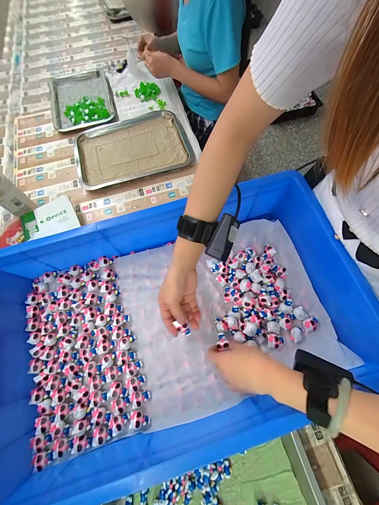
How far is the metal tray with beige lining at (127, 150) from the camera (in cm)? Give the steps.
Opposite edges: (76, 165), (186, 135)
Real size: about 37.4 cm
Size in pixels = sqrt((186 - 76)^2 + (165 - 135)^2) = 114 px
Focal length: about 210 px
Depth = focal length * real size / size in pixels = 210 * 37.4 / 114 = 68.9 cm
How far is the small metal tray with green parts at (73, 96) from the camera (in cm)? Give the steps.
Opposite edges: (50, 108), (113, 95)
Real size: about 24.0 cm
Size in pixels = sqrt((113 - 50)^2 + (108 - 95)^2) = 64 px
Depth = focal length * real size / size in pixels = 210 * 24.0 / 64 = 78.8 cm
